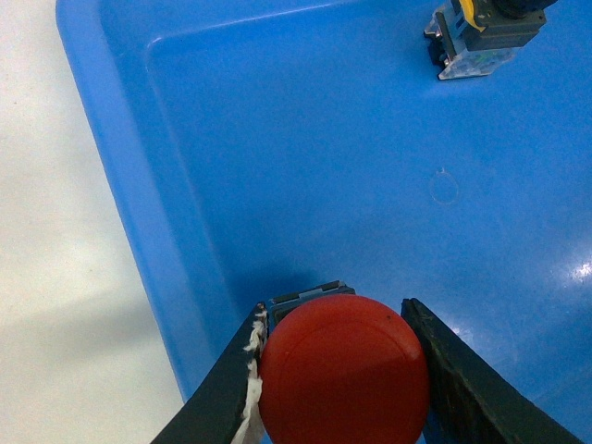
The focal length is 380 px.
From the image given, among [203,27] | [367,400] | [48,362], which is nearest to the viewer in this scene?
[367,400]

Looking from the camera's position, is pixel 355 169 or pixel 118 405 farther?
pixel 355 169

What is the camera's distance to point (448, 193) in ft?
0.587

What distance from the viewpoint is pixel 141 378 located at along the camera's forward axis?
0.140 meters

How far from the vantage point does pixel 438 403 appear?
0.267 ft

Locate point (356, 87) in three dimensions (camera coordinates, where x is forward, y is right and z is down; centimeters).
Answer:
(17.8, 2.5, -7.0)

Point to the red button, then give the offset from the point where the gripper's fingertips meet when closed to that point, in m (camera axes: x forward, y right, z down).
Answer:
[344,370], offset (-0.023, 0.000, 0.005)

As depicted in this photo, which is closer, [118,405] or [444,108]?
[118,405]

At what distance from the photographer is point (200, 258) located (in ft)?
0.481

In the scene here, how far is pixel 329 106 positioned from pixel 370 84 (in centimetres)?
2.5

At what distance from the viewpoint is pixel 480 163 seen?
0.611 feet

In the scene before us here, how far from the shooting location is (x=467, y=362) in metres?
0.074

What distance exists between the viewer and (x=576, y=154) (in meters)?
0.202

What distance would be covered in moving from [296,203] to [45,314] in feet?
0.340

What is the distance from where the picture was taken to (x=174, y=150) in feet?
0.504

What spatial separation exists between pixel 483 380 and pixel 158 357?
0.381 ft

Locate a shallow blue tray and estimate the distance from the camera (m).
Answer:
(120,166), 0.123 m

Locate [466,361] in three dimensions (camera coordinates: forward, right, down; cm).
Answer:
(7.4, 3.2, 2.5)
